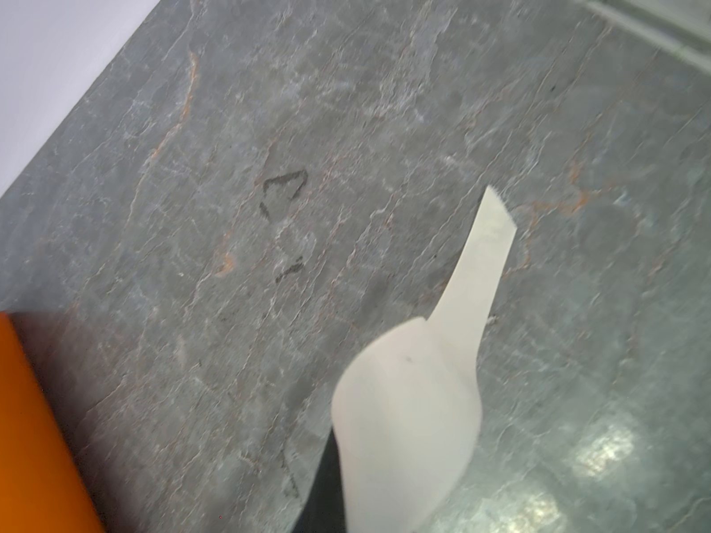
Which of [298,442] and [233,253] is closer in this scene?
[298,442]

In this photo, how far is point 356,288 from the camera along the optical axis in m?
0.215

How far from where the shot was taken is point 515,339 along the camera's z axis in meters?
0.182

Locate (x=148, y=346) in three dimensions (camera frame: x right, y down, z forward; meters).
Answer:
(-0.182, 0.065, 0.262)

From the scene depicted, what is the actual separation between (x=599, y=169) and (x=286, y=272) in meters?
0.216

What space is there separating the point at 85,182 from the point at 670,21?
1.677 ft

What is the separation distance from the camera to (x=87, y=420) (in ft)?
0.881

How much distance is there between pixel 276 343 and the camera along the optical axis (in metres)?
0.227

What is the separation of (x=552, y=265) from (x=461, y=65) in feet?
0.485

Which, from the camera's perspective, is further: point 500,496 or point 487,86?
point 487,86

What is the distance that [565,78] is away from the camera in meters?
0.196

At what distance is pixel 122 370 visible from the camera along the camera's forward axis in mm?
266

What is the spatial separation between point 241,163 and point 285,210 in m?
0.065

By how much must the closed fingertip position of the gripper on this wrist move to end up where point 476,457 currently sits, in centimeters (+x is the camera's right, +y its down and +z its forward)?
(7.3, 5.6, 8.4)

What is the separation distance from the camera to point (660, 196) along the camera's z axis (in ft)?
0.565

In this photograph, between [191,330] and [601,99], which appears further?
[191,330]

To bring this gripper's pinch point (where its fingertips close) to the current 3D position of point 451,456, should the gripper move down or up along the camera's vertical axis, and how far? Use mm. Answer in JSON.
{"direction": "down", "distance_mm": 58}

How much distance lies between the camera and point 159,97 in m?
0.308

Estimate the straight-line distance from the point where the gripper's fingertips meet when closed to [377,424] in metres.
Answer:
0.110

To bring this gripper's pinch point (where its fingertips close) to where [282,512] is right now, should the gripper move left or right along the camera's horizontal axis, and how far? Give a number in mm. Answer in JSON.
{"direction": "left", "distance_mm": 47}

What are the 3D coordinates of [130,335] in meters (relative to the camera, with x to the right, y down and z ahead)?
(-0.203, 0.057, 0.269)

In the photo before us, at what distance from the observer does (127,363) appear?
0.265 meters

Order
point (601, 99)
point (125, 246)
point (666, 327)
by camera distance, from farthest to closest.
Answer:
point (125, 246) > point (601, 99) > point (666, 327)

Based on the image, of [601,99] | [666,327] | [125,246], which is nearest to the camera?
[666,327]

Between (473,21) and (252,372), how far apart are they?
0.977 feet

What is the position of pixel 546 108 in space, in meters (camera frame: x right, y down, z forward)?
(0.125, -0.098, 0.196)

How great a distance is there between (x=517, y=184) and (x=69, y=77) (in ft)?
1.623
